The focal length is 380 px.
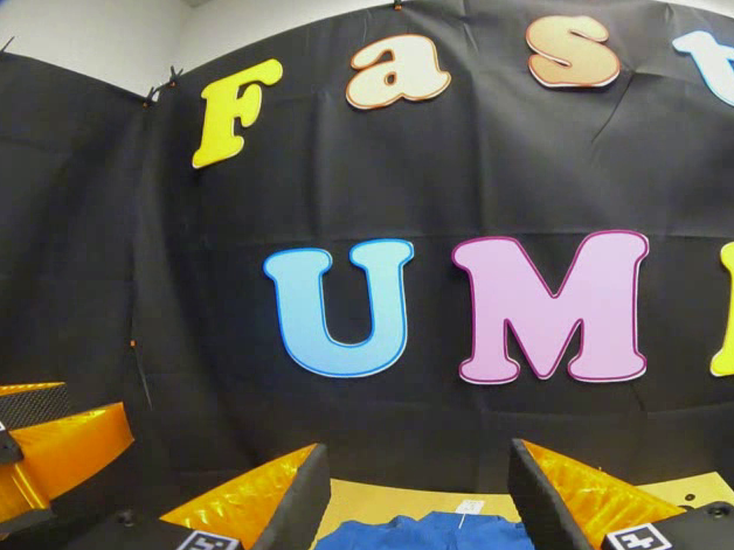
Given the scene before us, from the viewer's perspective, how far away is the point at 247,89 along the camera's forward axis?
849 mm

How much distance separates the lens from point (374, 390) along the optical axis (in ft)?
2.42

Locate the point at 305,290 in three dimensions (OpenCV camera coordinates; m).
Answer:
(-0.129, 0.035, 0.778)

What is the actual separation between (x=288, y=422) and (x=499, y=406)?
0.50 m

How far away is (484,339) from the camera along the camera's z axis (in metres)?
0.65

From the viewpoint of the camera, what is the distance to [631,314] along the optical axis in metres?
0.54

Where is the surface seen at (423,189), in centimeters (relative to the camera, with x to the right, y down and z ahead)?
(10.4, -18.5, 69.1)

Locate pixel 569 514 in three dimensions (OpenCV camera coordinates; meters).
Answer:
(0.054, 0.075, 0.072)

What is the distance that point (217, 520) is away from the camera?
80 mm

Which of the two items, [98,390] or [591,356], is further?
[98,390]

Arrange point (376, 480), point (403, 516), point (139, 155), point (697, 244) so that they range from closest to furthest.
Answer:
point (697, 244)
point (403, 516)
point (376, 480)
point (139, 155)

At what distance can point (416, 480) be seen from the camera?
0.71 m

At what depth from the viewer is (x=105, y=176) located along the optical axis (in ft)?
2.66

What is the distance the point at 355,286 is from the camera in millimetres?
743

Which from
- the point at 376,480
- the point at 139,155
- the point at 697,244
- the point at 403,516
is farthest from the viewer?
the point at 139,155

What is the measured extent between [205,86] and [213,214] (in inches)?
17.78

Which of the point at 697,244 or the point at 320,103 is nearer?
the point at 697,244

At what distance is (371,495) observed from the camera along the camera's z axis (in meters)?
0.71

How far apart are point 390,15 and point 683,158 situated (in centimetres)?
76.1

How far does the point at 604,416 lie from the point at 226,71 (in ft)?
4.36

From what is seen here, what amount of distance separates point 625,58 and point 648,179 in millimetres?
332

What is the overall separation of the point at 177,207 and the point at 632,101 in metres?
1.09
